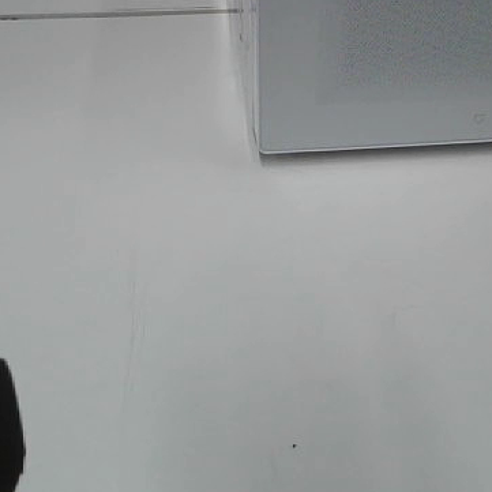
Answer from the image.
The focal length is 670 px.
Query: How far does the TCP still need to travel forward to reach the level of the microwave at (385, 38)? Roughly is fine. Use a full sentence.
Result: The along-axis distance from the fingertips to the microwave works out to 38 cm.
Query: Which side would I find the microwave on relative to my fingers, left or right? Use a full sentence.
Result: The lateral correction needed for the microwave is to the right.
